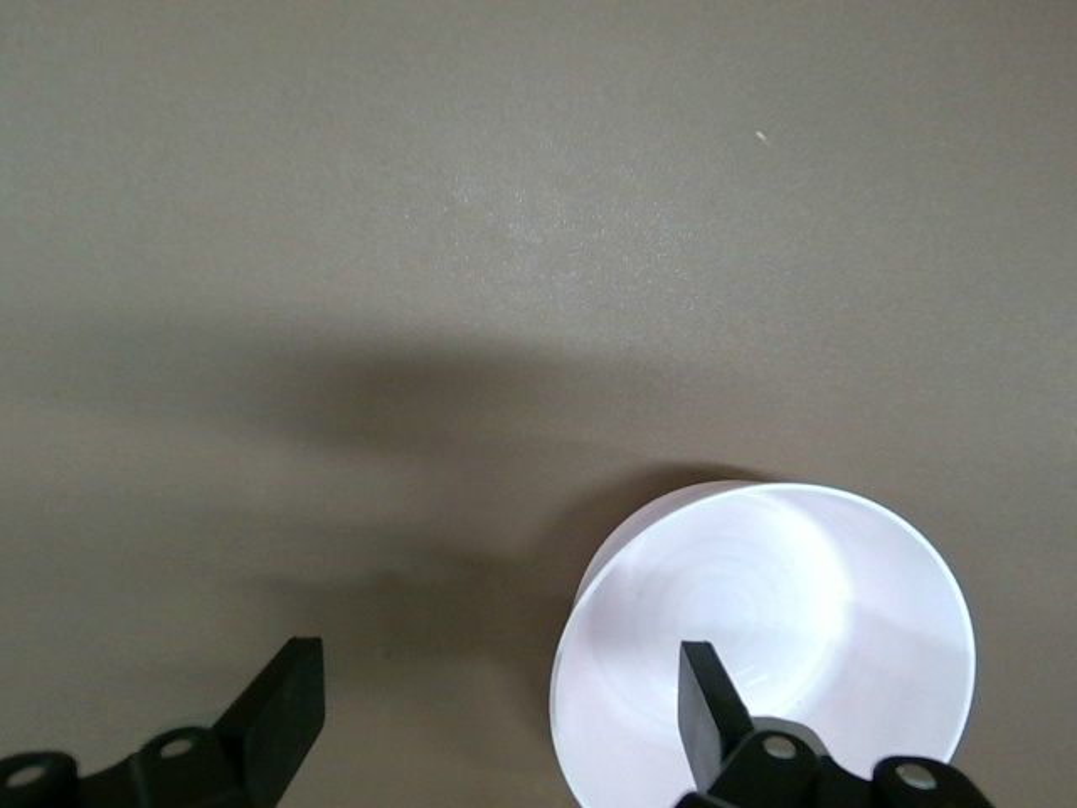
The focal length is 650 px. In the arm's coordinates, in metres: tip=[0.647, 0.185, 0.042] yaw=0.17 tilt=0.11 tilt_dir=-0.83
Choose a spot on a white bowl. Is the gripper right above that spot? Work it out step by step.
White bowl: pixel (832, 613)
Spot straight below the gripper: (503, 576)
Offset right in the image ≈ 0.110 m
Offset up in the image ≈ -0.017 m
Image right, in the arm's axes = (cos(yaw), sin(yaw)) = (cos(0.17), sin(0.17)) = (0.986, 0.169)
Image up, in the arm's axes = (-sin(yaw), cos(yaw)) = (-0.169, 0.986)
Move = offset right × image right + offset up × image up = 0.110 × (0.986, 0.169) + (-0.017) × (-0.169, 0.986) = (0.111, 0.002) m
New position = tip + move = (0.647, 0.185) + (0.111, 0.002) = (0.758, 0.187) m
Length of the move = √(0.111² + 0.002²) = 0.111 m
Lined up (within 0.02 m)? 0.111 ≥ 0.02, so no
